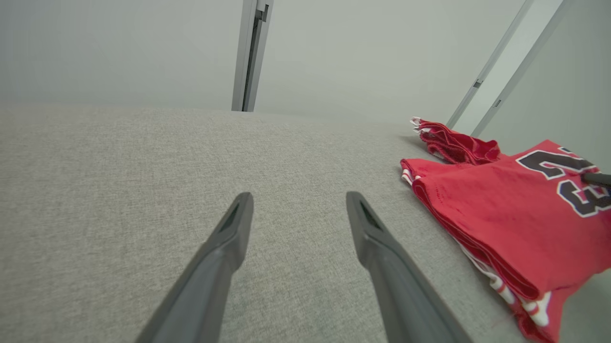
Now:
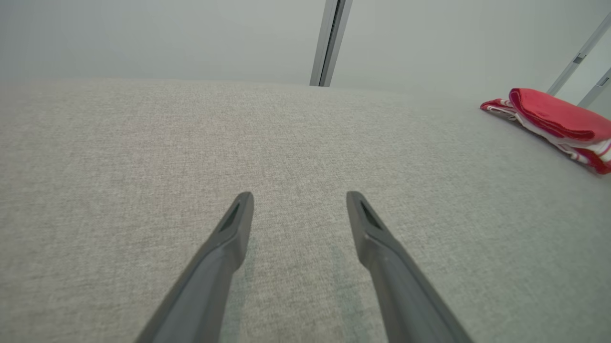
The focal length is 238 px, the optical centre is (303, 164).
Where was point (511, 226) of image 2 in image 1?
hidden
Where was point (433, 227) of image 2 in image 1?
[286, 279]
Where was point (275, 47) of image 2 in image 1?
[188, 67]
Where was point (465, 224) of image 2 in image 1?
[325, 269]
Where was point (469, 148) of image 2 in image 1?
[357, 177]
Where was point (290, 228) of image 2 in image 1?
[90, 306]
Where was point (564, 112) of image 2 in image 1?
[452, 135]
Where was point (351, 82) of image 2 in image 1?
[275, 103]
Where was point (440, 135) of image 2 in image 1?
[331, 164]
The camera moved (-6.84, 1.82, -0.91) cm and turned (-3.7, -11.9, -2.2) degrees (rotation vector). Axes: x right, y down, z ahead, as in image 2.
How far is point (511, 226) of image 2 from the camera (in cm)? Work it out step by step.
Same point in image 1: hidden, so can't triangulate
Depth by eye ≈ 17.0 cm
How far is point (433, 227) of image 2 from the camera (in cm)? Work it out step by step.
Same point in image 1: (286, 279)
Lens distortion: small
Corrected for the turn = (286, 279) rotated by (3.7, 11.9, 2.2) degrees = (331, 261)
Shift in x = 331 - 433 = -102 px
Pixels from centre = 331 - 303 = 28 px
Depth = (focal length × move right - pixels from centre × move ahead) / shift = (238 × (-6.84) - 28 × (-0.91)) / (-102) = (-1627.92 - (-25.48)) / (-102) = -1602.44 / (-102) = 15.7 cm
